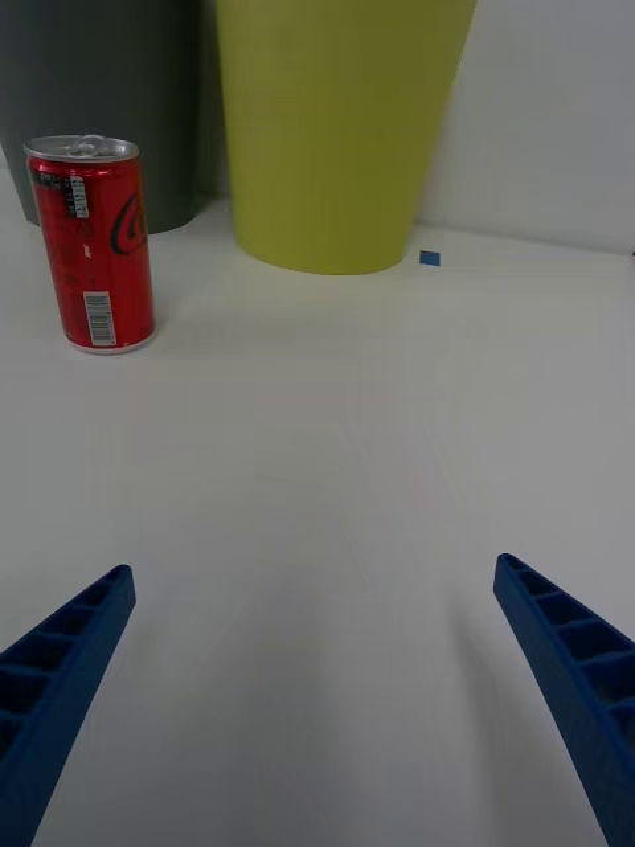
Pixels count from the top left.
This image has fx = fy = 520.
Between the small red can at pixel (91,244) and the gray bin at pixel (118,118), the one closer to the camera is the small red can.
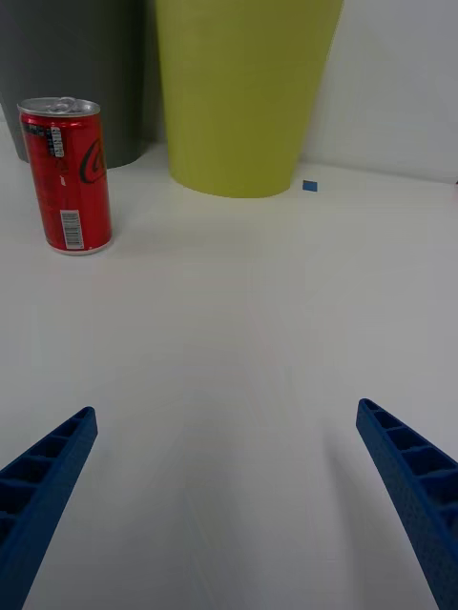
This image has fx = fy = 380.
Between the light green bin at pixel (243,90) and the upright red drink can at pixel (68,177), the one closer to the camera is the upright red drink can.
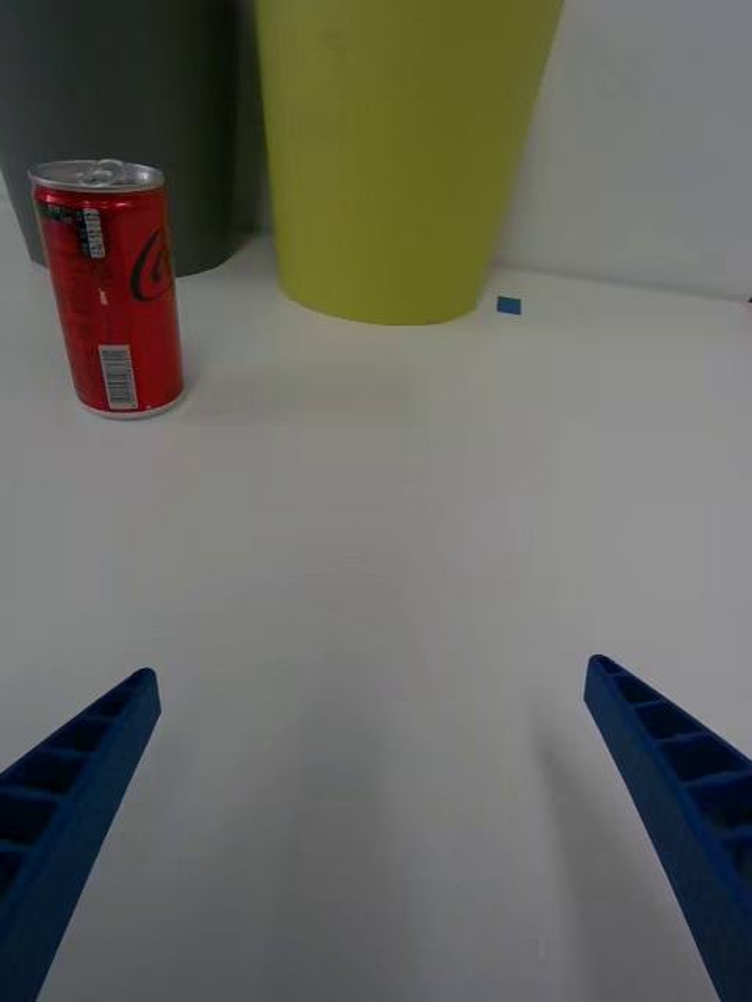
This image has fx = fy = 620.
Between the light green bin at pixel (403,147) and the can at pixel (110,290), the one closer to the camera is the can.
